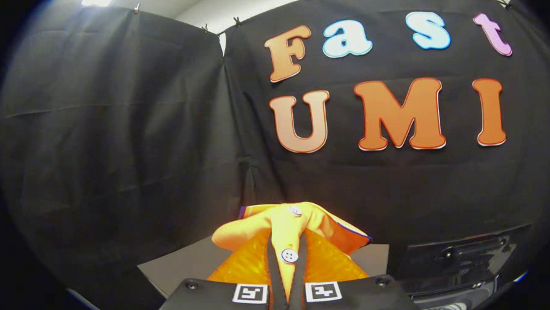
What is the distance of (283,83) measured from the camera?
3.124 ft

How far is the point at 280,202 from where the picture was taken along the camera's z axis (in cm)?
115.3

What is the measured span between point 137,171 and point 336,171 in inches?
34.29

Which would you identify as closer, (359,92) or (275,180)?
(359,92)

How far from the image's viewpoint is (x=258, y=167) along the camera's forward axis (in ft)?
3.70

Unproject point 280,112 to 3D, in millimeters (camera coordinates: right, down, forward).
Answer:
(28, -245, 990)

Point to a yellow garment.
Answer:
(288, 223)

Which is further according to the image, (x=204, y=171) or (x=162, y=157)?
(x=204, y=171)

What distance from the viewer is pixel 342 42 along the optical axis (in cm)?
74.7

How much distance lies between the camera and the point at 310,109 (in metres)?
0.90

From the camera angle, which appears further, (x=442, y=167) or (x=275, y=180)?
(x=275, y=180)

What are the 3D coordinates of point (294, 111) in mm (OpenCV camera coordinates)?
(94, -244, 950)

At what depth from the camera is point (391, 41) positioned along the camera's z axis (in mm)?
618

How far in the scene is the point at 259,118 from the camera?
3.539 ft

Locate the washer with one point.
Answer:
(458,264)

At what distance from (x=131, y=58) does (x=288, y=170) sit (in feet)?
3.29

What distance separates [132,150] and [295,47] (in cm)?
94.1

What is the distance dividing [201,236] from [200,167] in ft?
1.34

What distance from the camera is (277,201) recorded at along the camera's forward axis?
1.15m
